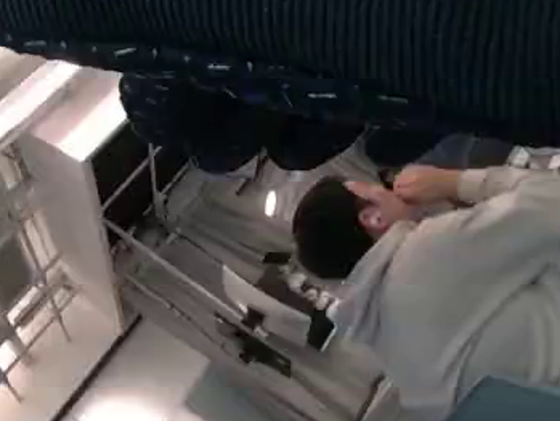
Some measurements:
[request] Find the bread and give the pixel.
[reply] Not in the image.
[request] Determine whether the point at x=373, y=31 is positioned farther from the camera than the point at x=538, y=338.
[reply] No.
[request] how far the point at x=421, y=378 from the point at x=512, y=367
[reply] 0.143 m.
[request] the depth at the seated person @ x=435, y=291?
[reply] 1.075 m.
